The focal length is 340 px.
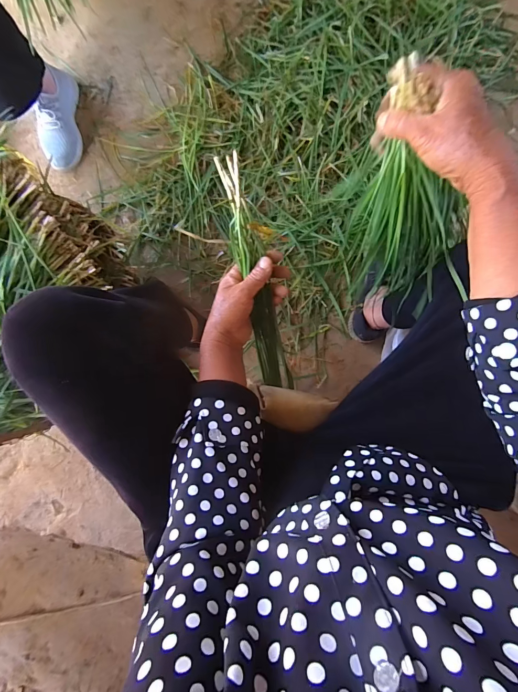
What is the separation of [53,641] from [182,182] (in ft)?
4.982

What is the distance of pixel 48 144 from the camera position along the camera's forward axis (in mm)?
798

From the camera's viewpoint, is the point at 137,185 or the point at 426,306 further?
the point at 137,185

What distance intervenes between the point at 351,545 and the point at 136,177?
2.872ft

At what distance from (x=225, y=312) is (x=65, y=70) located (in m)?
0.862

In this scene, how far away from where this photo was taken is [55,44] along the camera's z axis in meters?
0.828

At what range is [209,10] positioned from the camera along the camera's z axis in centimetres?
80.6

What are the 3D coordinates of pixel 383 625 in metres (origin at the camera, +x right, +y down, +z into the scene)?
(0.074, 0.165, 0.199)

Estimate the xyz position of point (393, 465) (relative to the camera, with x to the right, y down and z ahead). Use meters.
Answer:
(0.140, 0.124, 0.349)

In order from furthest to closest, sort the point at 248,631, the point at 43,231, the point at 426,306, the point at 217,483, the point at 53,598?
the point at 53,598
the point at 43,231
the point at 426,306
the point at 217,483
the point at 248,631

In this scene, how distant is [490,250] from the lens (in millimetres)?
293

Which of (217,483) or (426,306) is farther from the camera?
(426,306)

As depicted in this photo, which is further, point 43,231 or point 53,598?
point 53,598

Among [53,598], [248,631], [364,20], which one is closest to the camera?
[248,631]

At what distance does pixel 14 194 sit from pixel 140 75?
1.626ft

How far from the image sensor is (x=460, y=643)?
0.562ft

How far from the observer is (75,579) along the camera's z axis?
109.7cm

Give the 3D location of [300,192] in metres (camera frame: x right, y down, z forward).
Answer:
(0.093, -0.345, 0.755)

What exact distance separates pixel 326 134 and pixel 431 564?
761 millimetres

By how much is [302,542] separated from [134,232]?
0.768 metres

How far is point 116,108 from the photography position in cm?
82.6

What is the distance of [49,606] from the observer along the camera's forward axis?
3.594 feet

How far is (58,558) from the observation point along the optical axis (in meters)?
1.063
